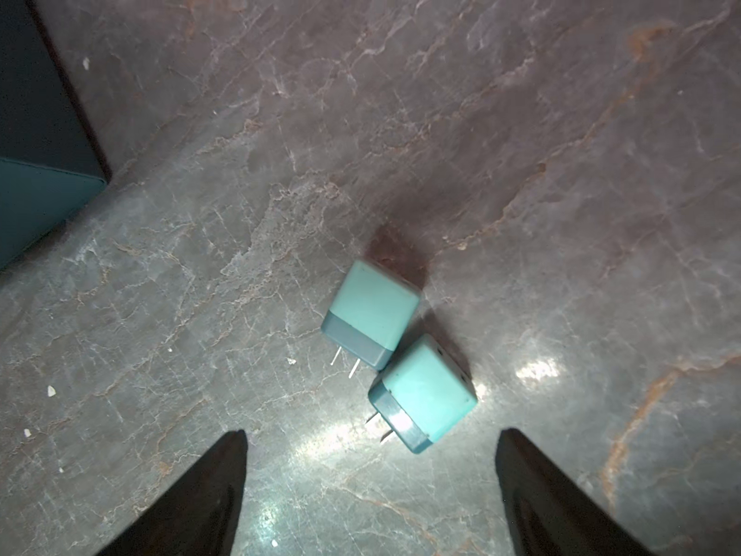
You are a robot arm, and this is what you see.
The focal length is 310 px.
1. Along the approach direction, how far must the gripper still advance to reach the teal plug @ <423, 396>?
5.6 cm
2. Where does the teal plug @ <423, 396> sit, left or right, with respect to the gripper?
right
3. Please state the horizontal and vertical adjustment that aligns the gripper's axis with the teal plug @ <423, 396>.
right 2.8 cm, down 3.9 cm
